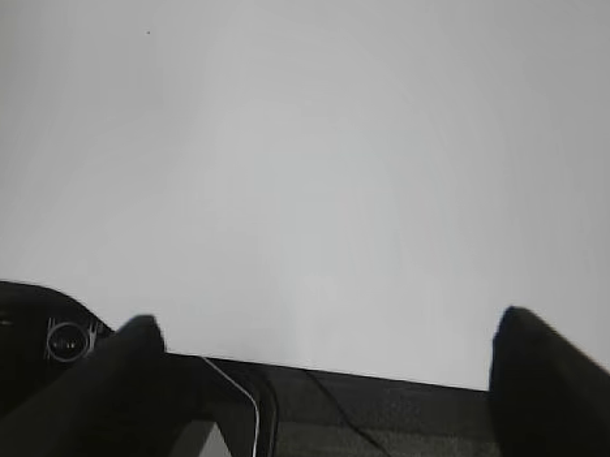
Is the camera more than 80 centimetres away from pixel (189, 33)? no
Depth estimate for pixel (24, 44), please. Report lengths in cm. ~31.8 centimetres
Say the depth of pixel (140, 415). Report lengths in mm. ~106 millimetres
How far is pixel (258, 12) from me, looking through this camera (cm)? ~31.8 centimetres
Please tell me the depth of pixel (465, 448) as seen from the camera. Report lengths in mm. ~908 millimetres
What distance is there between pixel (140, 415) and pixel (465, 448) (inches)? ~35.0 inches
